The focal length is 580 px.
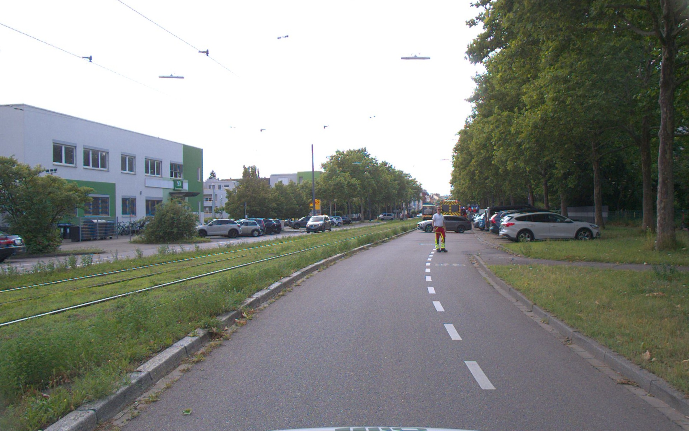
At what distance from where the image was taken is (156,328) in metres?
6.65

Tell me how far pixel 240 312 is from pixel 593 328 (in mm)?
4814

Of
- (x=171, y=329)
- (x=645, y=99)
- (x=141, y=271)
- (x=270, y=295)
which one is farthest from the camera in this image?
(x=645, y=99)

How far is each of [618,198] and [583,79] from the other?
102 feet

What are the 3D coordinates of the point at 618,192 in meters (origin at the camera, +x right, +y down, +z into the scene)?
(24.78, -1.72, 53.51)

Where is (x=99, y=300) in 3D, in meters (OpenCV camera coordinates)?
(-4.78, 1.61, 11.04)

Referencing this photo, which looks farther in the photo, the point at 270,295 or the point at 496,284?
the point at 496,284

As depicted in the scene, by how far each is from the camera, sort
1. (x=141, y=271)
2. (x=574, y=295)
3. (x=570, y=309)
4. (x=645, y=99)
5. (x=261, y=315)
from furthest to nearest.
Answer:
(x=645, y=99), (x=141, y=271), (x=574, y=295), (x=261, y=315), (x=570, y=309)

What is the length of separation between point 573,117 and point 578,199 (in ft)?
138

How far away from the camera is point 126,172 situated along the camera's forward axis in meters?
53.8

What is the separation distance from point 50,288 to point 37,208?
55.9ft

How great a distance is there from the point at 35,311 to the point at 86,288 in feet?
8.98

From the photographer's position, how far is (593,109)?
24.6 metres

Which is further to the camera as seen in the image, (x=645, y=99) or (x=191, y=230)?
(x=191, y=230)

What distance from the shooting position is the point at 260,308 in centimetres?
938

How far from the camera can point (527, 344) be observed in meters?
6.77

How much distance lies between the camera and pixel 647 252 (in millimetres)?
16549

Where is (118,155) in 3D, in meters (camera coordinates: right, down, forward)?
(-20.94, -4.85, 52.30)

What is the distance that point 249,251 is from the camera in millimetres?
24847

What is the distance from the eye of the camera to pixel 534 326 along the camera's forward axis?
7.73 meters

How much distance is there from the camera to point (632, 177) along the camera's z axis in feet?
168

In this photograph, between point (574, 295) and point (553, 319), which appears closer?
point (553, 319)

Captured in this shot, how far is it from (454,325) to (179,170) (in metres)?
60.7
